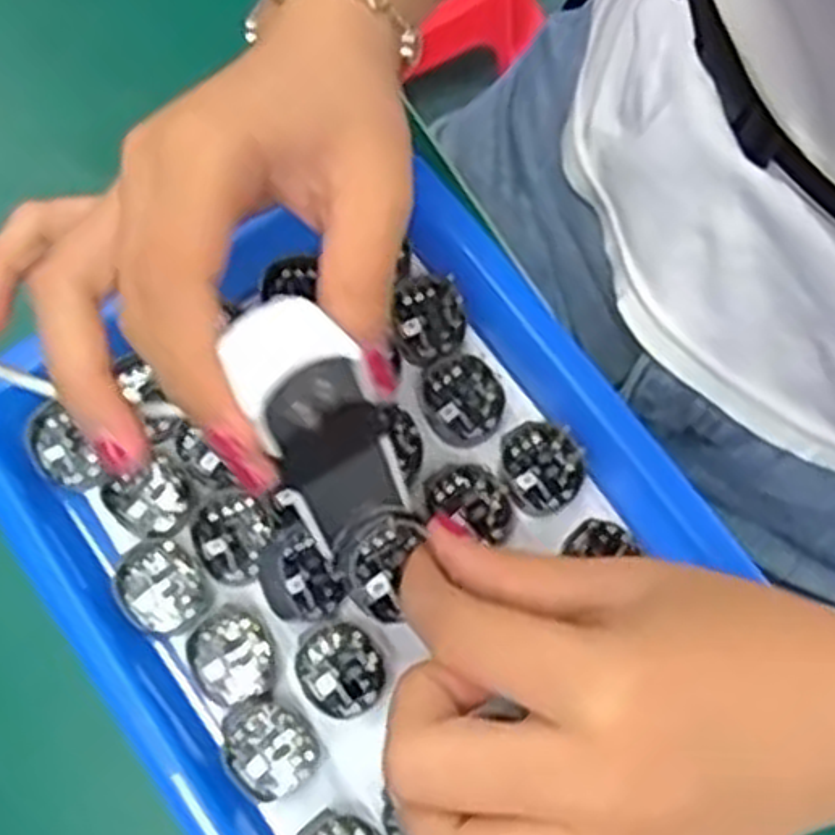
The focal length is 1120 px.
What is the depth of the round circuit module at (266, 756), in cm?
32.5
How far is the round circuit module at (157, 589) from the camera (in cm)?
33.8
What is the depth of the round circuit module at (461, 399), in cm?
36.3
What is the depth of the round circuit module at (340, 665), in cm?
33.1
